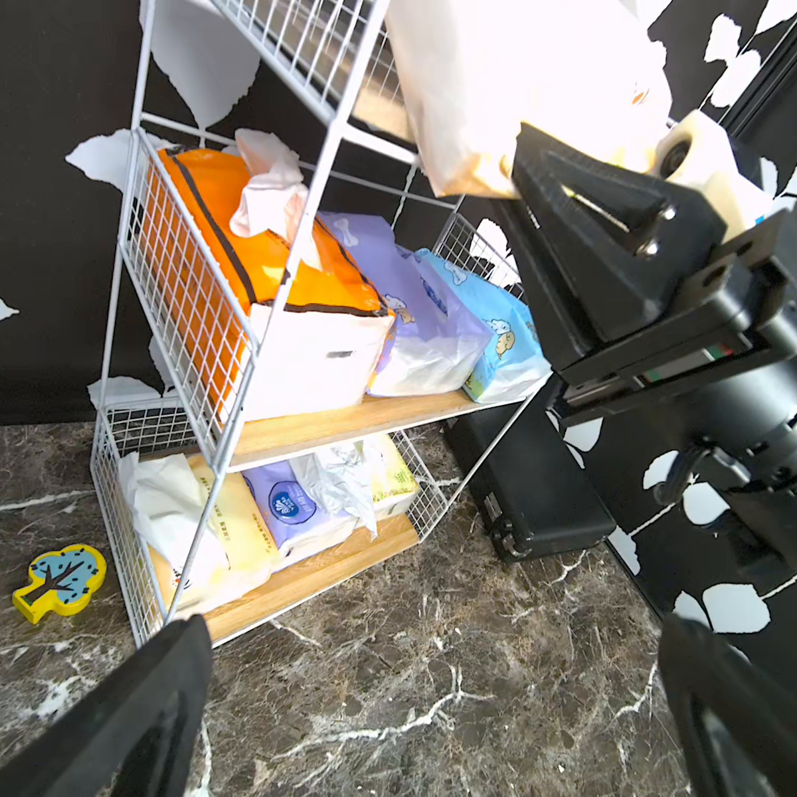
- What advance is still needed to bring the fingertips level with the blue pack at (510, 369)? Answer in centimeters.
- 26.8 cm
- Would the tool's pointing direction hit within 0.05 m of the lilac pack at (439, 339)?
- yes
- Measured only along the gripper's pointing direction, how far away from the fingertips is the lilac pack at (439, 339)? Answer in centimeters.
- 22.3 cm
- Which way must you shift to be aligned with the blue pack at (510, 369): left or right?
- right
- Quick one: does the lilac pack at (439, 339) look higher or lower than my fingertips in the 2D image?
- higher
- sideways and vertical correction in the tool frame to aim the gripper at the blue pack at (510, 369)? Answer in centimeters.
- 5.4 cm right / 6.4 cm down
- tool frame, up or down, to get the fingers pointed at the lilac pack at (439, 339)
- down
